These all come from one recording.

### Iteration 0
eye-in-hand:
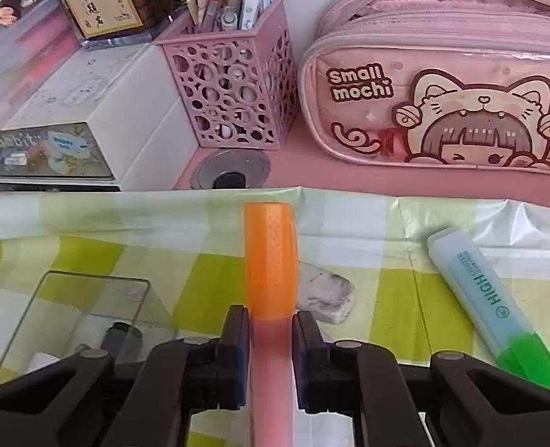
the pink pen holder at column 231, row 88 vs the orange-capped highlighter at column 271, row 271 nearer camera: The orange-capped highlighter.
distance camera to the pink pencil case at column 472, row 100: 24.1cm.
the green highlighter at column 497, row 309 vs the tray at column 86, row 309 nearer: The green highlighter.
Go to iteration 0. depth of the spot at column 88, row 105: 25.2cm.

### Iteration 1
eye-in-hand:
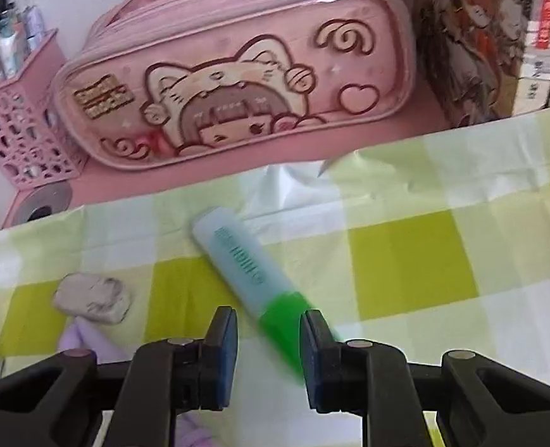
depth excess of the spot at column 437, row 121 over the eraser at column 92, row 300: 3.7cm.
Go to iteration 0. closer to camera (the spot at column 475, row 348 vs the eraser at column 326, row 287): The spot at column 475, row 348.
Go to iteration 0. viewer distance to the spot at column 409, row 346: 21.9cm.
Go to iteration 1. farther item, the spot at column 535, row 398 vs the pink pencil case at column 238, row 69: The pink pencil case at column 238, row 69.
